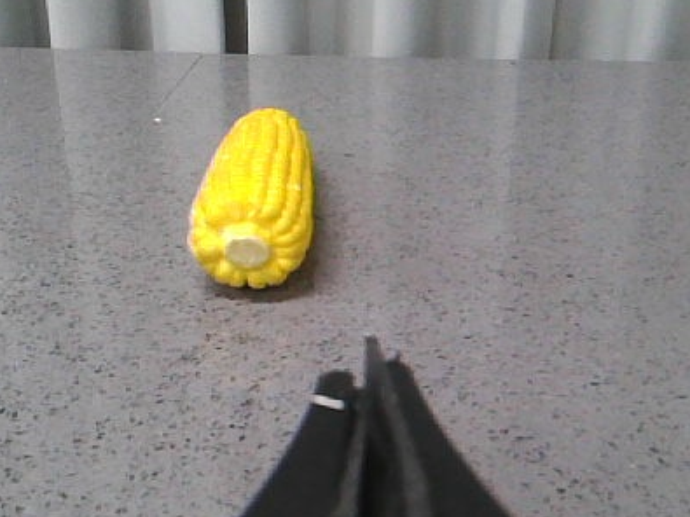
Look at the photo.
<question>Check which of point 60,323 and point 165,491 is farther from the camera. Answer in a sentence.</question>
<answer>Between point 60,323 and point 165,491, the greater distance from the camera belongs to point 60,323.</answer>
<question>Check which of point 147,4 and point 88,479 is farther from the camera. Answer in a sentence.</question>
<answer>Between point 147,4 and point 88,479, the greater distance from the camera belongs to point 147,4.</answer>
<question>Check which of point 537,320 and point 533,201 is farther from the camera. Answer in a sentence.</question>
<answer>Between point 537,320 and point 533,201, the greater distance from the camera belongs to point 533,201.</answer>
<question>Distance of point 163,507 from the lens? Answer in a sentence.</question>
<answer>The distance from the camera to point 163,507 is 9.7 inches.</answer>
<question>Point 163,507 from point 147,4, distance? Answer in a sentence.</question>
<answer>The actual distance between point 163,507 and point 147,4 is close to 24.3 inches.</answer>
